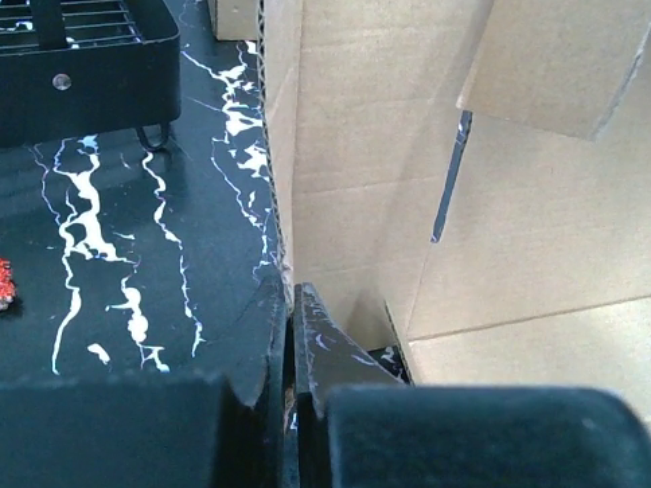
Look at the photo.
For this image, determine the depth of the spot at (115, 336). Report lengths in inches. 9.0 inches
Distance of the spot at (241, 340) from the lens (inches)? 3.7 inches
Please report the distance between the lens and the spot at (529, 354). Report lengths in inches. 10.1 inches
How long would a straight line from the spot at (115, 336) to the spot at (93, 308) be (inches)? 0.7 inches
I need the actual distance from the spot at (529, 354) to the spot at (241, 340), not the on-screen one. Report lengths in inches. 7.9 inches
